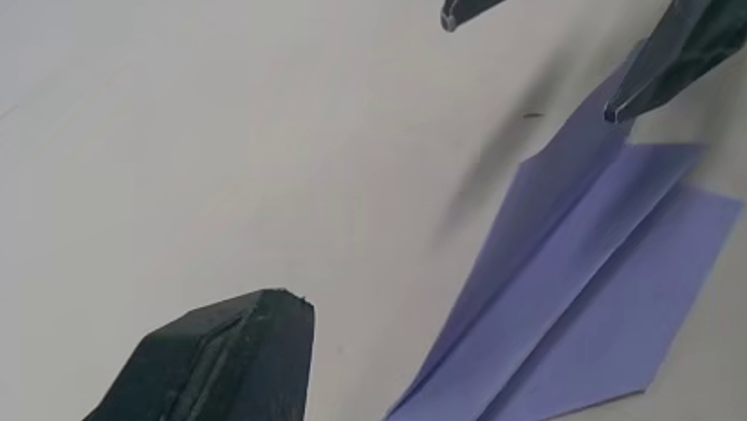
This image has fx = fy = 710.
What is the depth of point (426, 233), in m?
0.222
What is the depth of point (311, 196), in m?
0.242
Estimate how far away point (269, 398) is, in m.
0.079
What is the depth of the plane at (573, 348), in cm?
19.7
